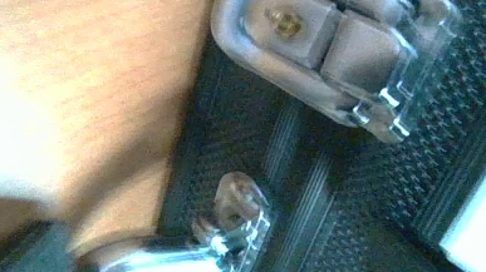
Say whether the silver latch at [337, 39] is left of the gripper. no
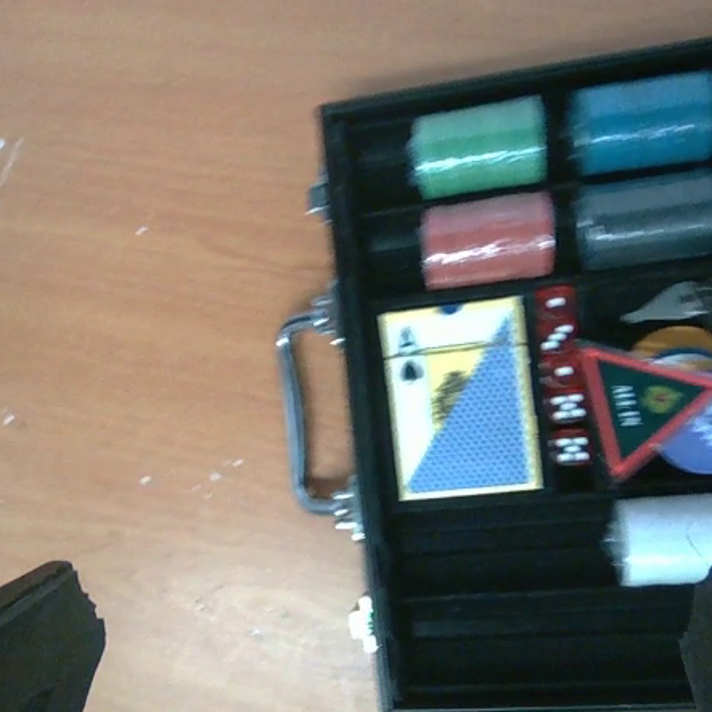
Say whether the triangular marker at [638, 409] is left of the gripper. no
